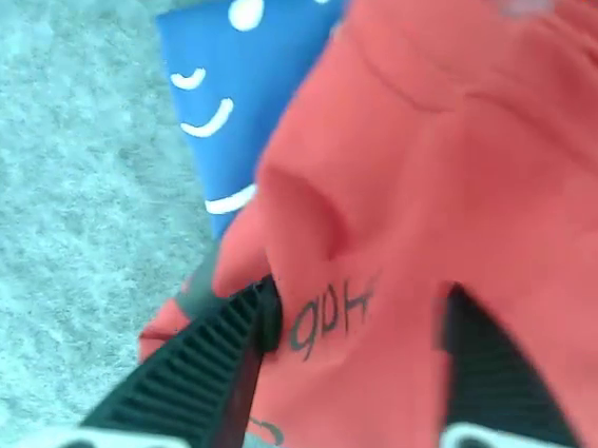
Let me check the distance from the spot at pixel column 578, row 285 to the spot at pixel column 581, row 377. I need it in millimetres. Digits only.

28

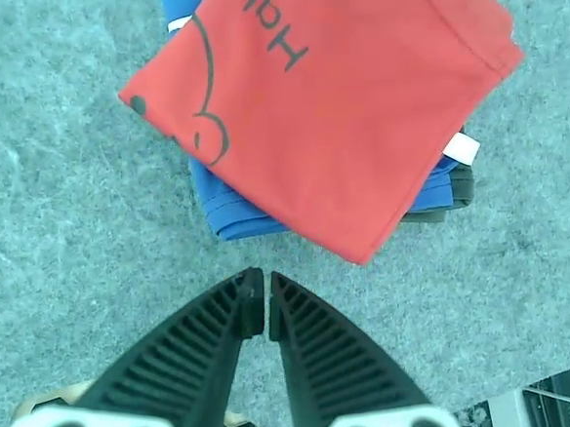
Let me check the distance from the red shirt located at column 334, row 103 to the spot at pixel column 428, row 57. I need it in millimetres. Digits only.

58

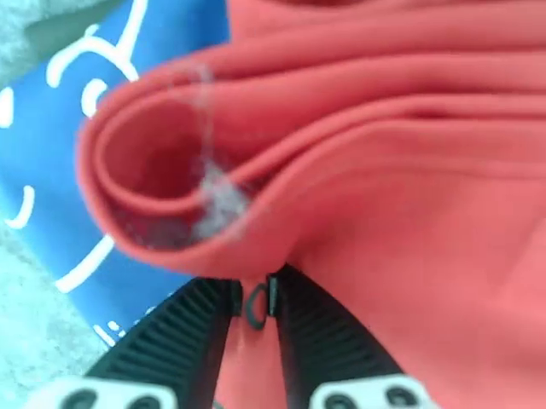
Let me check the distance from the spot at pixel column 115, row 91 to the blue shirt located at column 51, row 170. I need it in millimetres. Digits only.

33

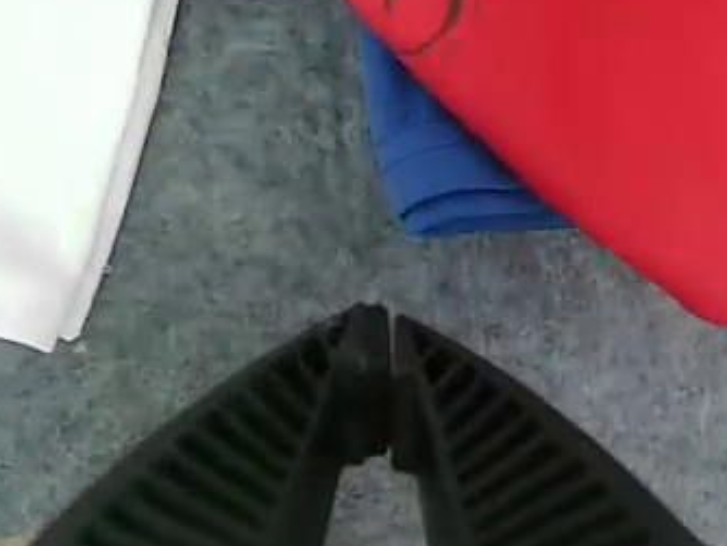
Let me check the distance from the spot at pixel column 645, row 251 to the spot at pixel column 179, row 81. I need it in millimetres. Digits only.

117

